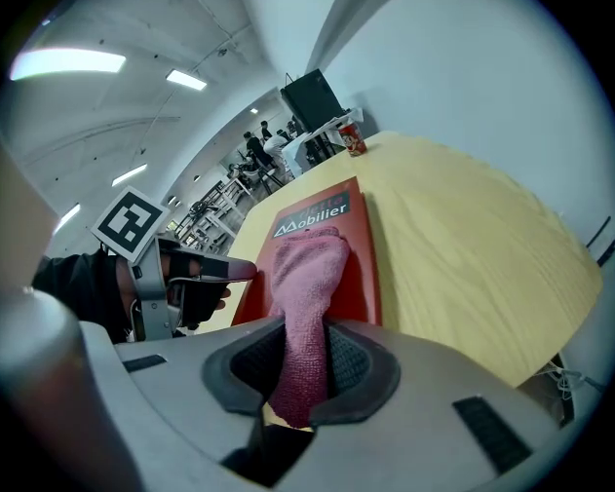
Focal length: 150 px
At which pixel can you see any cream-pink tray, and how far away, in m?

This photo doesn't show any cream-pink tray.

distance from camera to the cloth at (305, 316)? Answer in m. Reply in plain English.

Roughly 0.095 m from the viewpoint.

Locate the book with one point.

(363, 278)

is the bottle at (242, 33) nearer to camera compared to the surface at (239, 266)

I don't see the bottle anywhere in the frame.

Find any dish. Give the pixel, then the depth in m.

This photo doesn't show any dish.

